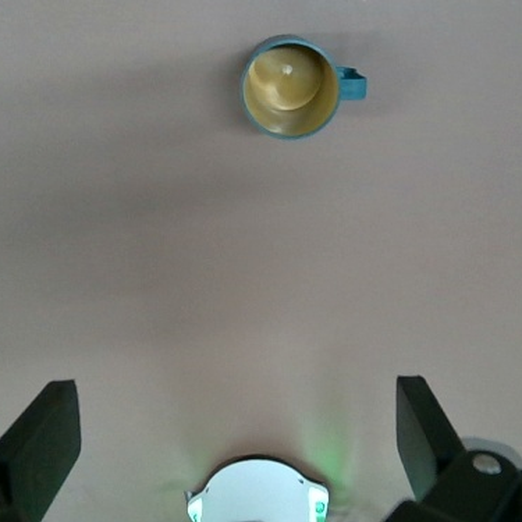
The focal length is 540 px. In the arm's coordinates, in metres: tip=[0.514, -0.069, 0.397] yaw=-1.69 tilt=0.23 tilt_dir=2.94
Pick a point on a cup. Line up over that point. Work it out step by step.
Cup: pixel (293, 88)
Spot straight below the gripper: (264, 125)
Gap right in the image ≈ 0.028 m
Gap up in the image ≈ 0.030 m
Image right, in the arm's axes = (cos(yaw), sin(yaw)) = (cos(-1.69), sin(-1.69)) = (-0.119, -0.993)
Image up, in the arm's axes = (-sin(yaw), cos(yaw)) = (0.993, -0.119)
Move = gap right × image right + gap up × image up = 0.028 × (-0.119, -0.993) + 0.030 × (0.993, -0.119) = (0.026, -0.031) m
New position = tip + move = (0.514, -0.069) + (0.026, -0.031) = (0.540, -0.100) m
Length of the move = √(0.026² + (-0.031)²) = 0.040 m
Lined up to begin with (within 0.02 m)? 0.040 ≥ 0.02, so no
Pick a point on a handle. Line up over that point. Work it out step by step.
Handle: pixel (351, 84)
Spot straight below the gripper: (264, 125)
Gap right in the image ≈ 0.076 m
Gap up in the image ≈ 0.042 m
Image right, in the arm's axes = (cos(yaw), sin(yaw)) = (cos(-1.69), sin(-1.69)) = (-0.119, -0.993)
Image up, in the arm's axes = (-sin(yaw), cos(yaw)) = (0.993, -0.119)
Move = gap right × image right + gap up × image up = 0.076 × (-0.119, -0.993) + 0.042 × (0.993, -0.119) = (0.033, -0.080) m
New position = tip + move = (0.514, -0.069) + (0.033, -0.080) = (0.547, -0.149) m
Length of the move = √(0.033² + (-0.080)²) = 0.087 m
Lined up to begin with (within 0.02 m)? 0.087 ≥ 0.02, so no
